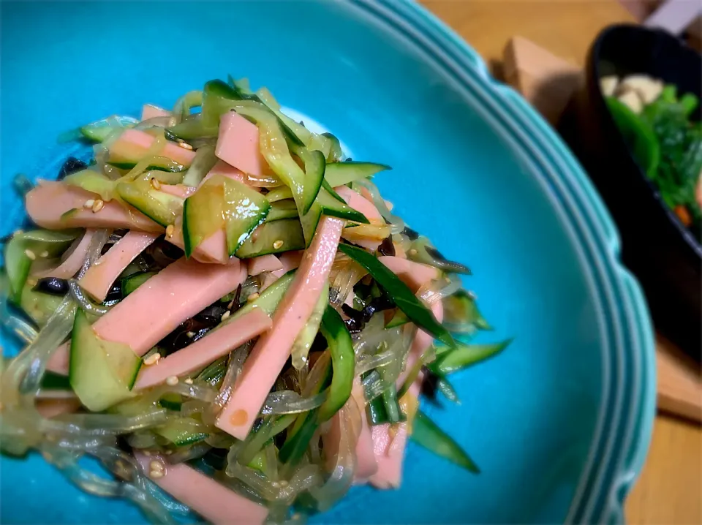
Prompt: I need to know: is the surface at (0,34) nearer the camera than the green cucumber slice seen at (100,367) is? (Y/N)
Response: N

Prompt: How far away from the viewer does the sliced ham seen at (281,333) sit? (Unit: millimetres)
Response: 161mm

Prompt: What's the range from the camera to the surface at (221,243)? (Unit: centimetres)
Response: 15.5cm

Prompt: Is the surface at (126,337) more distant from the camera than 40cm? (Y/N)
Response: N

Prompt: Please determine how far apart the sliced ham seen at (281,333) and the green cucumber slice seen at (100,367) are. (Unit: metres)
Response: 0.042m

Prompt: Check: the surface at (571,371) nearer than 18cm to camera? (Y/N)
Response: N

